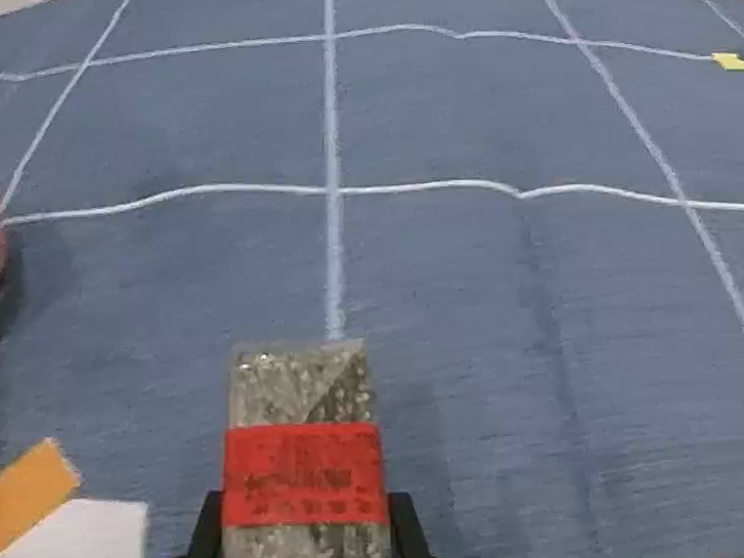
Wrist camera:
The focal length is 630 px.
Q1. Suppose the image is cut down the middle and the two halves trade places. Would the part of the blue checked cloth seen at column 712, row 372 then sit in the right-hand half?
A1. no

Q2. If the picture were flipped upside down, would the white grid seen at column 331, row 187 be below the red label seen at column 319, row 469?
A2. yes

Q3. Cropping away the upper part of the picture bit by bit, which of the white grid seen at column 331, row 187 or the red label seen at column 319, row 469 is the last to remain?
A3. the red label

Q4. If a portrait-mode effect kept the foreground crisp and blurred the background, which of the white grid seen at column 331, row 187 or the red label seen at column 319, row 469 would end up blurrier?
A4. the white grid

